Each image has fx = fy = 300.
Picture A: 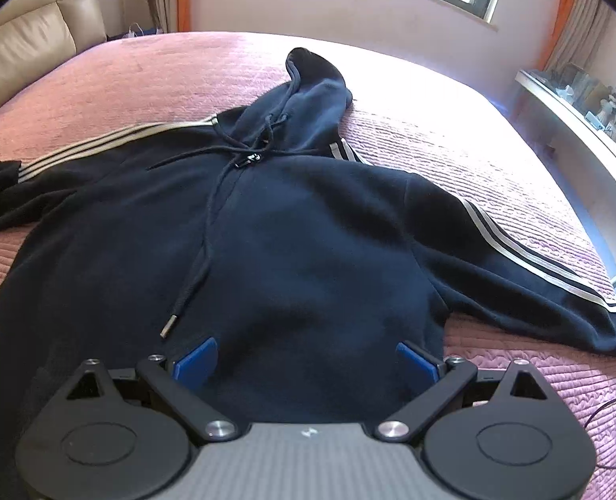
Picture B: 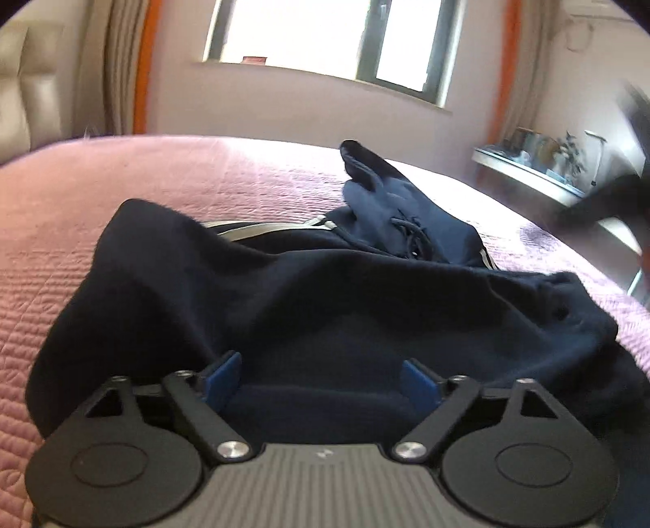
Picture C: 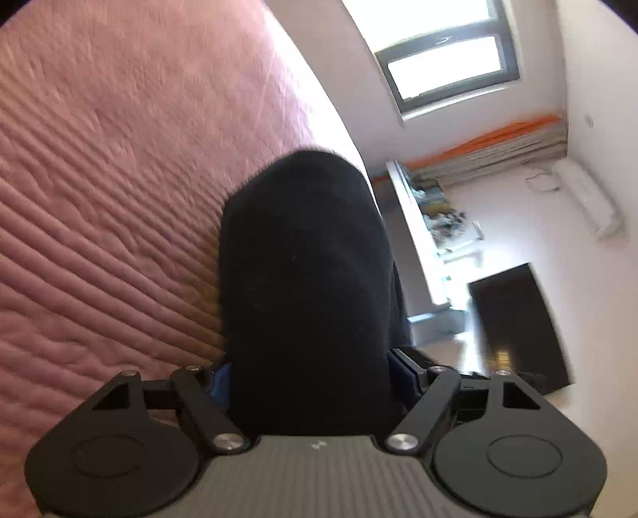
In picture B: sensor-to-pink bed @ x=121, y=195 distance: 33.5 centimetres
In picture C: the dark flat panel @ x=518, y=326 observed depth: 180.9 centimetres
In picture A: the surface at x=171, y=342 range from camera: 21.5 centimetres
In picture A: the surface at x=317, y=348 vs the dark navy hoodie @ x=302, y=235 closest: the surface at x=317, y=348
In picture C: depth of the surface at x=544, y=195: 211.3 centimetres
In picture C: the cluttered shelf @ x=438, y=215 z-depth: 255.0 centimetres
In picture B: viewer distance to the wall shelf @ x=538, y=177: 136.2 centimetres
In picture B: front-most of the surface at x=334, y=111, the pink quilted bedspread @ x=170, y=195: the pink quilted bedspread @ x=170, y=195
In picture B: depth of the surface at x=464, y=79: 165.3 centimetres
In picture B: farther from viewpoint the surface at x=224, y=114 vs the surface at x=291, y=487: the surface at x=224, y=114
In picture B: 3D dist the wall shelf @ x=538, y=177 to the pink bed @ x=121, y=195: 188.4 centimetres
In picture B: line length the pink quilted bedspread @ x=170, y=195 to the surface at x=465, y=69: 225.9 centimetres
